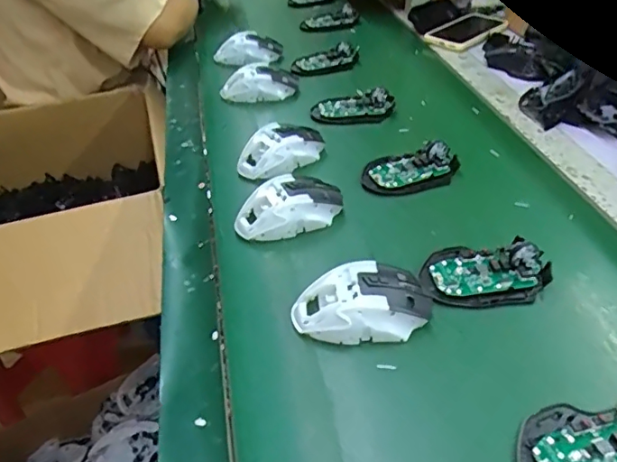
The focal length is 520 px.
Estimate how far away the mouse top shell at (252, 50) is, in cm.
92.2
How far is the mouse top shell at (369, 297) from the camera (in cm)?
44.5
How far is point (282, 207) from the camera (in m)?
0.541
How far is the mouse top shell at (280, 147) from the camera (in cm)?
64.6
